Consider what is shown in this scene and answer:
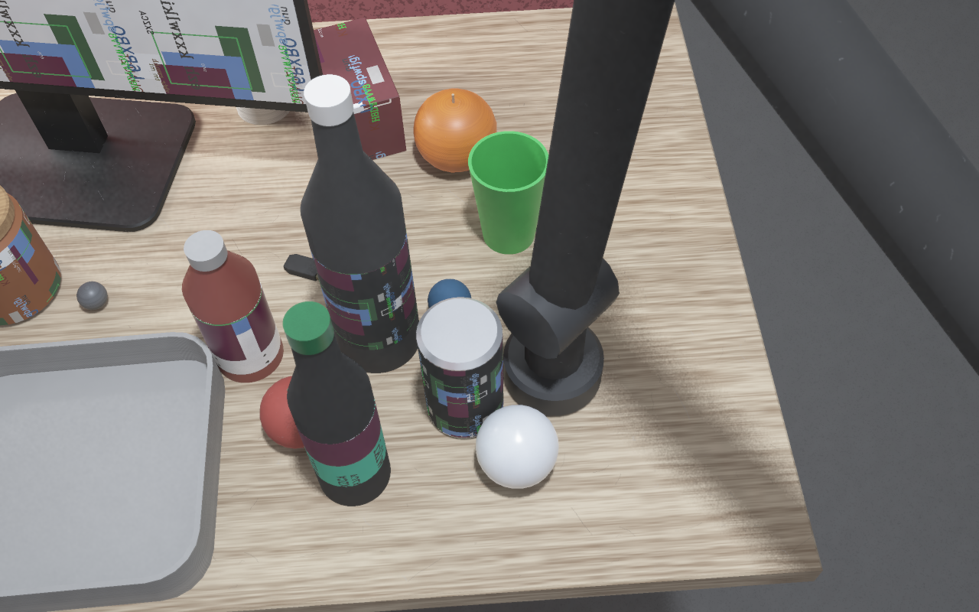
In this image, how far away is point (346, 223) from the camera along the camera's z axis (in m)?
0.695

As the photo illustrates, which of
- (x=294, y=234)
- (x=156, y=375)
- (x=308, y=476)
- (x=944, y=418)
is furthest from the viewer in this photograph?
(x=944, y=418)

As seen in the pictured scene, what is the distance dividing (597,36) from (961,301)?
0.699 feet

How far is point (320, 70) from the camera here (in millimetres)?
856

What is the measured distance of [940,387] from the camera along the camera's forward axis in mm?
1905

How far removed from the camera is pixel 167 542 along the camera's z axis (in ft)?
2.534

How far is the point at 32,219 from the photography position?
0.953m

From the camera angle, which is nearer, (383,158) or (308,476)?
(308,476)

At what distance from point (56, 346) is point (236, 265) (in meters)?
0.196

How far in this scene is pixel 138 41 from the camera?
2.785ft

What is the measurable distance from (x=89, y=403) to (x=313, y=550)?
24.6 cm

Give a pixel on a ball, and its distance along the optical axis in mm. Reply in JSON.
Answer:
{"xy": [92, 295], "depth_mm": 882}

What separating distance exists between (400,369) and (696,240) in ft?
1.021

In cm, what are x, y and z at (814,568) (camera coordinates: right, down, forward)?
(25.2, 20.4, 75.5)

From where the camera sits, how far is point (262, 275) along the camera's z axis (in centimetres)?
92.1

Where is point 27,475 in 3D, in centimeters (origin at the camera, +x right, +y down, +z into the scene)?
(-38.3, 14.1, 80.7)

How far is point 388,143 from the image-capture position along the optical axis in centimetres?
98.8

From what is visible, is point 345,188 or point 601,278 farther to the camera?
point 601,278
